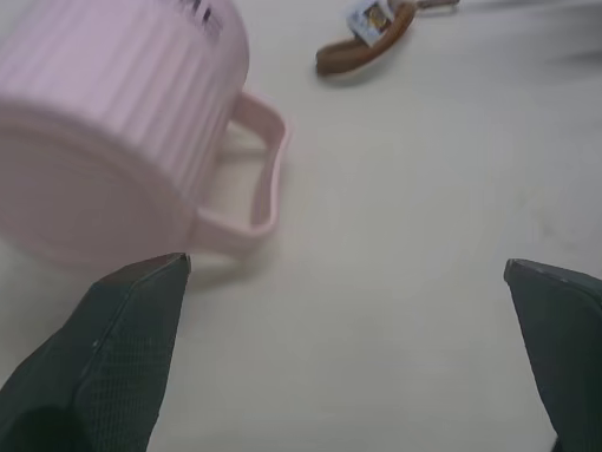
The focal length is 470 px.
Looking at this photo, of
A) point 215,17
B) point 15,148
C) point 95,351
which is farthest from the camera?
point 215,17

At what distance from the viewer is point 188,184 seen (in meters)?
0.134

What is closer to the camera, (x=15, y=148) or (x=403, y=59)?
(x=15, y=148)

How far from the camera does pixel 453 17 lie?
1.007ft

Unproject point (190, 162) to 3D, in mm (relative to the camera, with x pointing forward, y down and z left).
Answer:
(137, -18, 32)

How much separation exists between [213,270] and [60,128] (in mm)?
78

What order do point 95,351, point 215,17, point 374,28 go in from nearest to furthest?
point 95,351
point 215,17
point 374,28

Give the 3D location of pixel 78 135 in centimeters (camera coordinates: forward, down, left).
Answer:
(11.4, -2.2, 5.3)

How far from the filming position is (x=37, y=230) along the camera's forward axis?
0.136 metres

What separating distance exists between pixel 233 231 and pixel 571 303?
10.5cm

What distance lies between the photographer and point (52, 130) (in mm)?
113

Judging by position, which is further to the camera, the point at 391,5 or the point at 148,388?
the point at 391,5

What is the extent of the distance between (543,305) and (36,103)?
117 mm

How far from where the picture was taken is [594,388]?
6.6cm

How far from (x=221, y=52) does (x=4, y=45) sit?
0.063 meters

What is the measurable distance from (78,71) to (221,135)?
2.07 inches

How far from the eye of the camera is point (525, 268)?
3.59 inches

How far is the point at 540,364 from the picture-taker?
82 mm

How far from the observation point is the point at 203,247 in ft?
0.503

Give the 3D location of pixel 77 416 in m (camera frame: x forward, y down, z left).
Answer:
(0.056, 0.023, 0.027)

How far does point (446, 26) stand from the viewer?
0.979 feet

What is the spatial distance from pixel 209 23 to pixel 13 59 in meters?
0.063

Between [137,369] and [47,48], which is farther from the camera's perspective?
[47,48]
